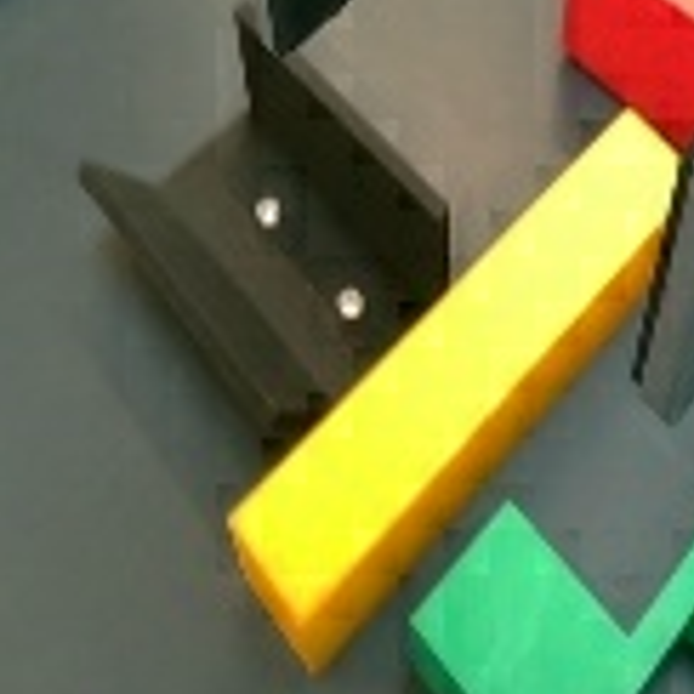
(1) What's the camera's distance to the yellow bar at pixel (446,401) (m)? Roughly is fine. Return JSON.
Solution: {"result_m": 0.30}
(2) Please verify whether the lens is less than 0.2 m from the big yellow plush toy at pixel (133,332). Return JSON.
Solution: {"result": null}
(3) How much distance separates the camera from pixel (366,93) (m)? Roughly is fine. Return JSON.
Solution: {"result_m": 0.41}
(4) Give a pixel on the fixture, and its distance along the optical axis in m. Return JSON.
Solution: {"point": [275, 258], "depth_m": 0.37}
